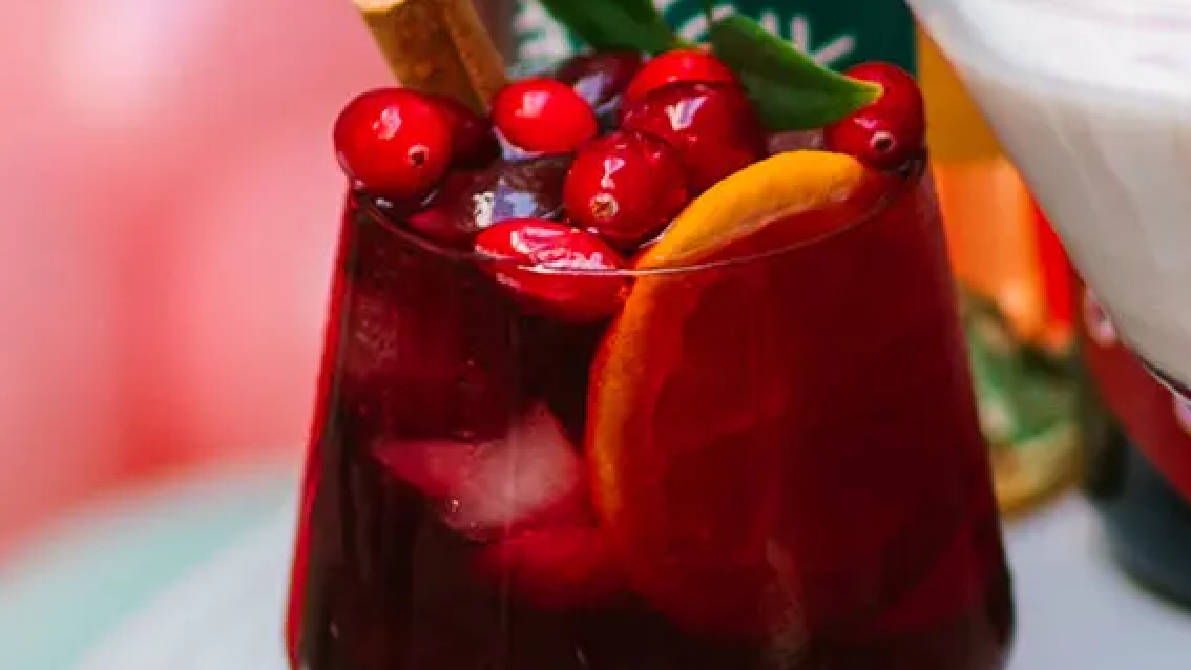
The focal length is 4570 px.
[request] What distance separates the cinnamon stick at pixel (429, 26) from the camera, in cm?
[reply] 60.9 cm.
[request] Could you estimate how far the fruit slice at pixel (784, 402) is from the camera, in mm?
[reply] 588 mm.
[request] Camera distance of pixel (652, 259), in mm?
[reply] 576 mm.
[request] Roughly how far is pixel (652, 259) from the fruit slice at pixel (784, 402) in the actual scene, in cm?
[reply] 2.7 cm.
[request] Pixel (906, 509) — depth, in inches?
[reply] 23.8 in.
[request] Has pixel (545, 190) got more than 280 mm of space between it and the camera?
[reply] Yes.
